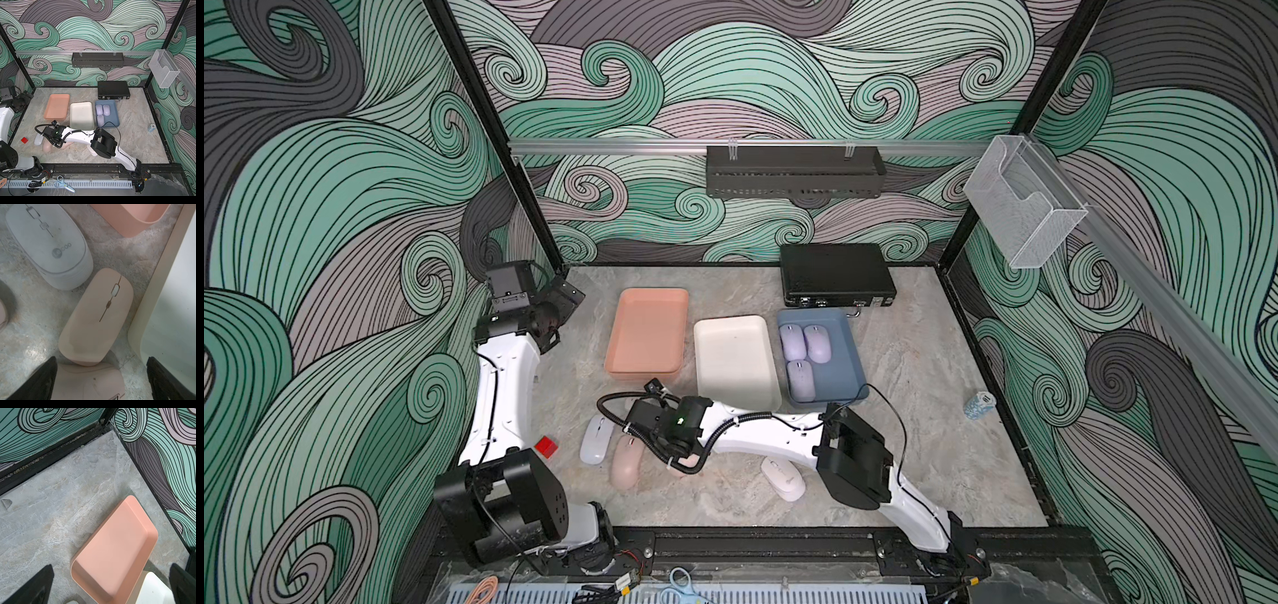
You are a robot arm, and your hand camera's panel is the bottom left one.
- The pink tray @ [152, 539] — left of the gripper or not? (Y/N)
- N
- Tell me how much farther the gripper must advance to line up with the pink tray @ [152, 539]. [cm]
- 25.5 centimetres
